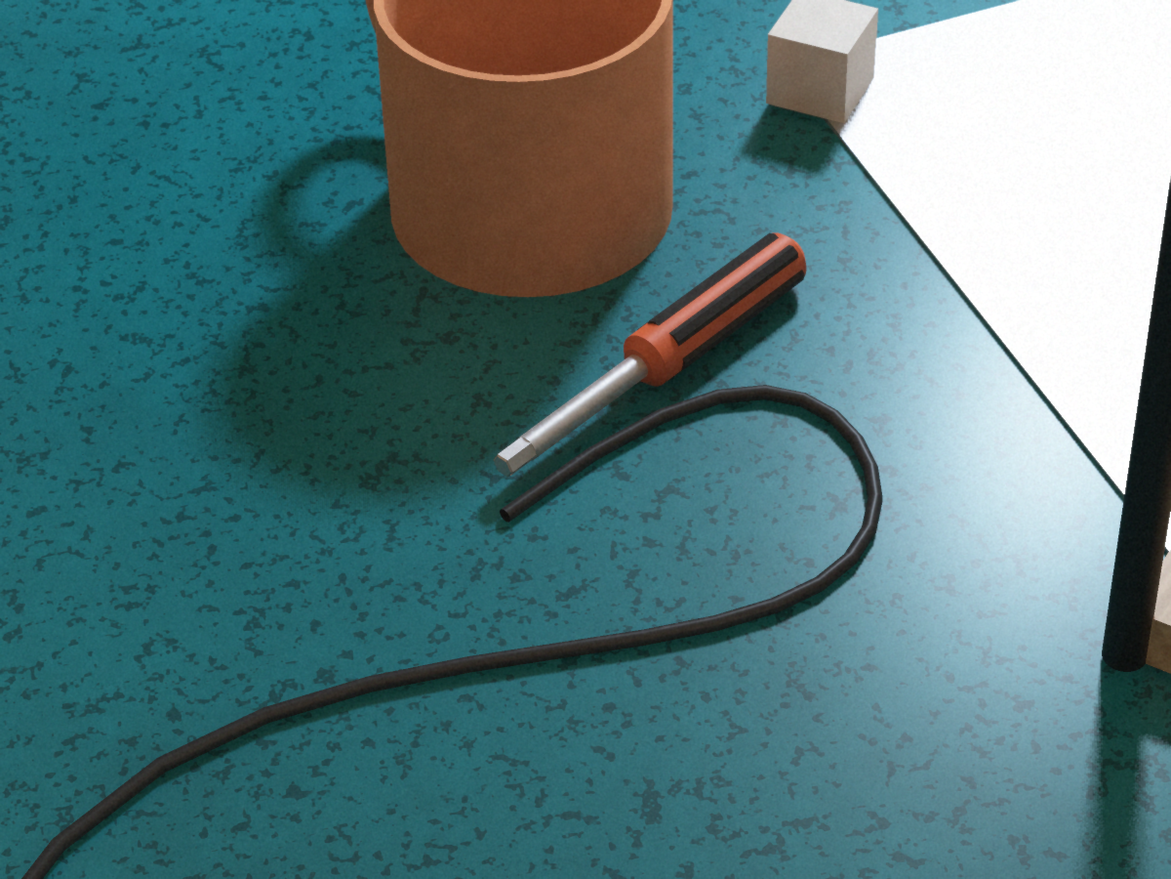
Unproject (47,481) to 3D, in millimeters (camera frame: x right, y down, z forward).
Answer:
(-154, 12, 848)

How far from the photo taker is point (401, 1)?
904 mm

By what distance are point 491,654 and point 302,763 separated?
59 mm

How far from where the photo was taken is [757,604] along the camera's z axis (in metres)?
0.801

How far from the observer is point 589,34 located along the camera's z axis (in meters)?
0.936

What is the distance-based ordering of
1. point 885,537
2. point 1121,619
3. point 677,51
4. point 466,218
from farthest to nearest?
point 677,51 > point 466,218 > point 885,537 > point 1121,619

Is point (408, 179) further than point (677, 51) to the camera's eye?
No

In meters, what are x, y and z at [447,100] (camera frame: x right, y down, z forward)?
(-0.040, -0.098, 0.860)

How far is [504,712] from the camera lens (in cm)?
78.0

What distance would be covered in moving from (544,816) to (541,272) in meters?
0.205

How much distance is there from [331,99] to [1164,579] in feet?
1.122

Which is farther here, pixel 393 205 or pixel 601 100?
pixel 393 205

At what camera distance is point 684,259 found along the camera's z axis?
36.03 inches

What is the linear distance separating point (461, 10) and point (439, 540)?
7.55 inches

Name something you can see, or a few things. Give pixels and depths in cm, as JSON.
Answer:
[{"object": "screwdriver", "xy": [674, 338], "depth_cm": 86.3}]

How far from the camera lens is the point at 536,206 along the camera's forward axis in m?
0.880

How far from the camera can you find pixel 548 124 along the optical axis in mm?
860

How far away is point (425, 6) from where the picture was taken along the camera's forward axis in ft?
3.010
